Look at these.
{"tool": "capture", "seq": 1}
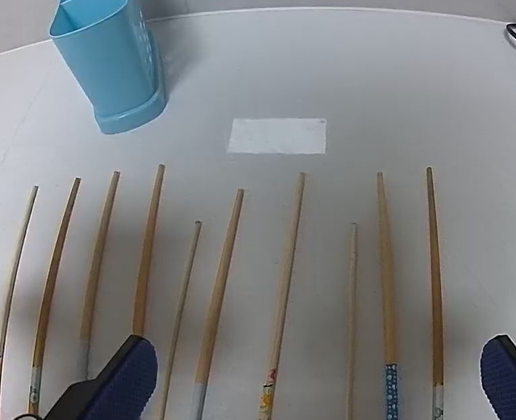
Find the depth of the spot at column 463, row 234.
30 cm

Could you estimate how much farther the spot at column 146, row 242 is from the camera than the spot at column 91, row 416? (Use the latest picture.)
26 cm

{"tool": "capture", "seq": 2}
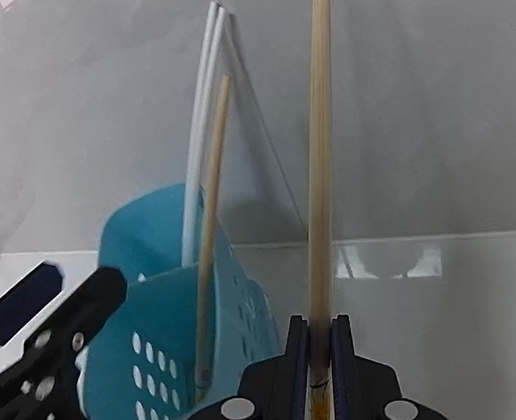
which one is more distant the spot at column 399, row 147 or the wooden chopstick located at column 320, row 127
The spot at column 399, row 147

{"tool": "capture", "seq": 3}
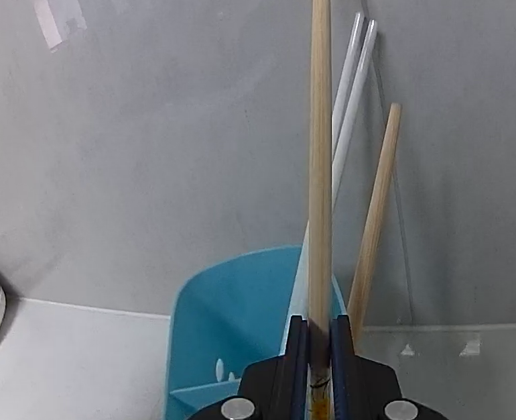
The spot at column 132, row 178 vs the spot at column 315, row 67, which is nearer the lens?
The spot at column 315, row 67

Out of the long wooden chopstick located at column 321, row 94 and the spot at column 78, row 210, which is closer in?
The long wooden chopstick located at column 321, row 94

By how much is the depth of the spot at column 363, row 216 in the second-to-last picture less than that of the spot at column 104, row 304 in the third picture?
9 cm

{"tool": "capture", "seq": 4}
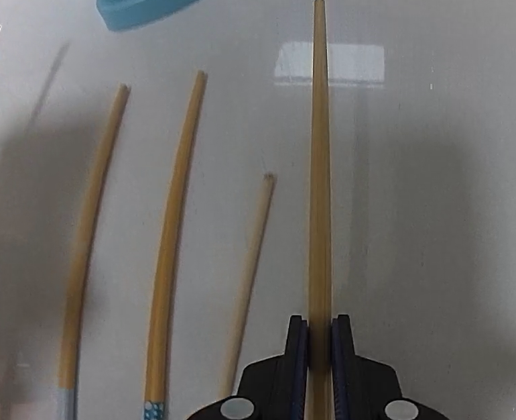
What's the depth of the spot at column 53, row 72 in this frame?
24 cm

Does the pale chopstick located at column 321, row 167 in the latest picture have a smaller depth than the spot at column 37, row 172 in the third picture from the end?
Yes

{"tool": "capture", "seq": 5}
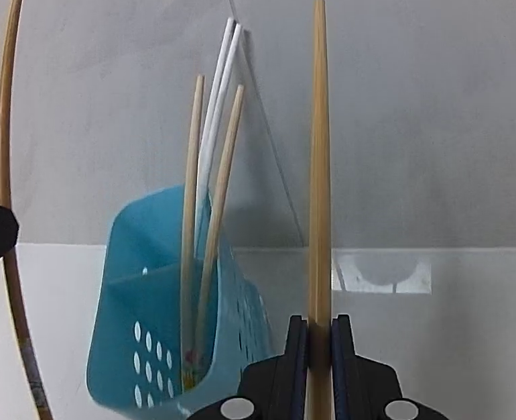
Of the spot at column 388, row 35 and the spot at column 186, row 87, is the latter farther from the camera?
Yes

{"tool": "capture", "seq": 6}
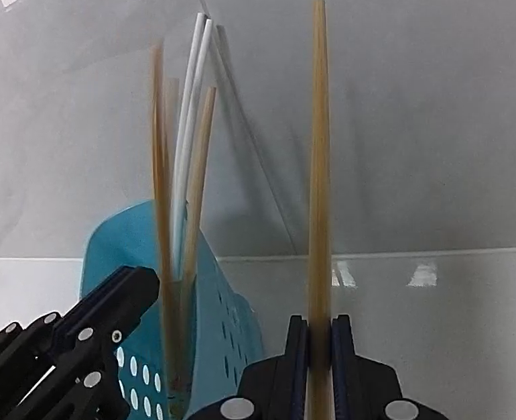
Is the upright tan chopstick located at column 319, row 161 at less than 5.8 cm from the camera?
No

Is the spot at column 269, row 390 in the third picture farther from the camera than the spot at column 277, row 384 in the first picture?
No

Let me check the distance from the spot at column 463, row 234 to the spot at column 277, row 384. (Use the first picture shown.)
19 cm

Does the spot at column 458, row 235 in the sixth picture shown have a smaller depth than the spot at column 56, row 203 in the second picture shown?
Yes

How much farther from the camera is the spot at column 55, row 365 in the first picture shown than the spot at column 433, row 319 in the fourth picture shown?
15 cm

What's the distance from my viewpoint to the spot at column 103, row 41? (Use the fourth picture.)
24 cm

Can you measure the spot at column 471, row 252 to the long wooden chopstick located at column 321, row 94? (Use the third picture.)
15 cm

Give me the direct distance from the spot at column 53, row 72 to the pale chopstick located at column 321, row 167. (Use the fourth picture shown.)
20 cm

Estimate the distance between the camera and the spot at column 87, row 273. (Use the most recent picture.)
24 cm

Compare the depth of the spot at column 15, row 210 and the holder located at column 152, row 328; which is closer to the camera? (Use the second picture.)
The holder located at column 152, row 328

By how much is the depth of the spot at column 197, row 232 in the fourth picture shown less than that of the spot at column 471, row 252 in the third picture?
4 cm

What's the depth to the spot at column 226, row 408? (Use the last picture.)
7 cm

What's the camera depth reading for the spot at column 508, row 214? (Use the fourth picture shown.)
15 cm

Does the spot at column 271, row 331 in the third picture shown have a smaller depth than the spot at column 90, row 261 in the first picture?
Yes

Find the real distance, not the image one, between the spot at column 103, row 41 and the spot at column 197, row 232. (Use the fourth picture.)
16 cm

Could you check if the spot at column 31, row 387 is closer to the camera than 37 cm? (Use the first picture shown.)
Yes

